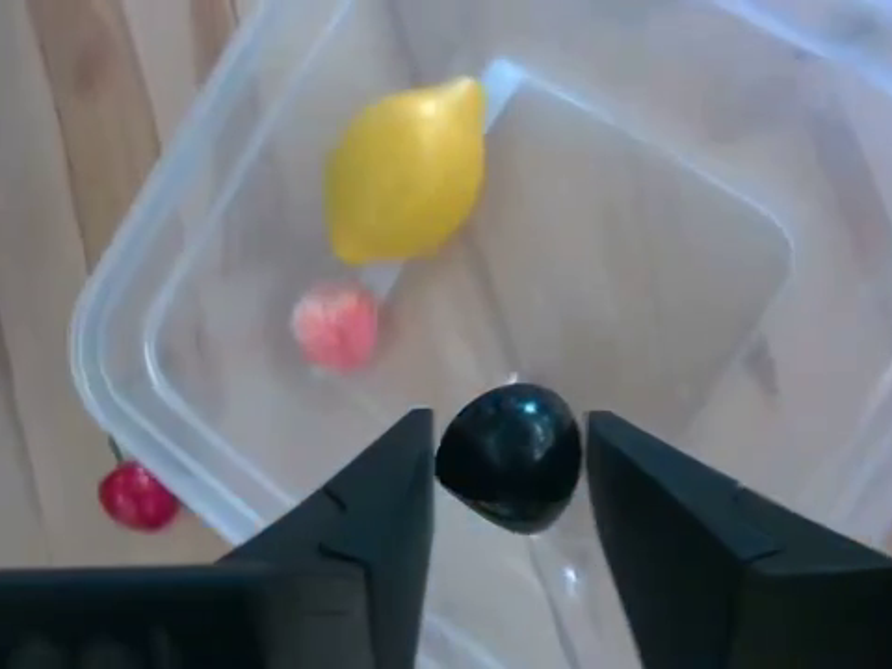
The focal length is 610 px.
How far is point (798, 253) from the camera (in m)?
0.176
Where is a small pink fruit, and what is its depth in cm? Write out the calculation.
Pixel: (333, 326)
Edges: (290, 327), (378, 327)
Size in pixels = 378 - 290 = 88 px
Actual size ≈ 3.1 cm
Depth = focal length × actual size / size in pixels = 610 × 3.1 / 88 = 21.5 cm
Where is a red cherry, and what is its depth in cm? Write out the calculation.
Pixel: (136, 493)
Edges: (108, 472), (162, 526)
Size in pixels = √((162 - 108)² + (526 - 472)²) = 76 px
Actual size ≈ 2.8 cm
Depth = focal length × actual size / size in pixels = 610 × 2.8 / 76 = 22.5 cm
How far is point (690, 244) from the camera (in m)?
0.182
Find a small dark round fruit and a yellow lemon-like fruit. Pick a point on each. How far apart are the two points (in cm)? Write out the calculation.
Small dark round fruit: pixel (510, 456), depth ≈ 12.2 cm
Yellow lemon-like fruit: pixel (406, 168), depth ≈ 17.7 cm
Gap across the image ≈ 7.7 cm
Depth gap = 17.7 - 12.2 = 5.5 cm
Total distance = √(gap across the image² + depth gap²) = √(7.7² + 5.5²) = 9.5 cm
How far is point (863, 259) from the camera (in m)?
0.172
